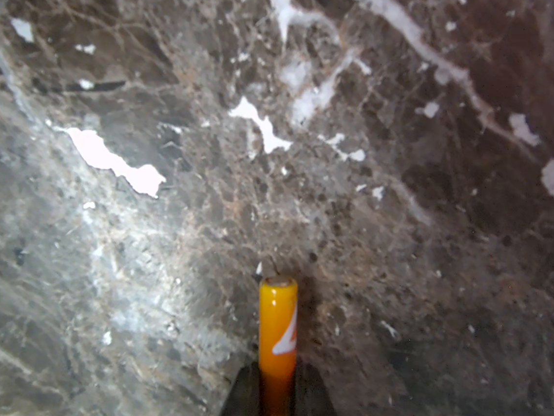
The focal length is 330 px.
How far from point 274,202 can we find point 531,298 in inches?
3.35

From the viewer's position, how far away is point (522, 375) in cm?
10.7

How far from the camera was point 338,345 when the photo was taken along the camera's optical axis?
0.343 ft

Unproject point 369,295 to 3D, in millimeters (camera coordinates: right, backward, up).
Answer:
(28, -103, -25)

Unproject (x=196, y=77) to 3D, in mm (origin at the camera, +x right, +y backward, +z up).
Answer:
(-23, -94, 35)

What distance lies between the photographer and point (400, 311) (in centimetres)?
10.4

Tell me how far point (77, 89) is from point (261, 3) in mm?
58

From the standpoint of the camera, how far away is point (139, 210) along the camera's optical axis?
0.322ft

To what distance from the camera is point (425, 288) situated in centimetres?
10.3

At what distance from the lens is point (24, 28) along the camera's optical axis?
0.091 m

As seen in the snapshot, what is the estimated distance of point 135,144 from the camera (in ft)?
0.314

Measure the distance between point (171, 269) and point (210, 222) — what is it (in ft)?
0.060

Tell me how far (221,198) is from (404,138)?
0.057 metres

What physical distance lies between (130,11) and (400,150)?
0.285ft

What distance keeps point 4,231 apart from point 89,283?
2.9 centimetres

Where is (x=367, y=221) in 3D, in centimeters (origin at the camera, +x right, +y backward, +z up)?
(2.7, -10.0, -0.4)

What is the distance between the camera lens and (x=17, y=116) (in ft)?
0.309

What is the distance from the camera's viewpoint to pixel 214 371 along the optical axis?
0.105 metres
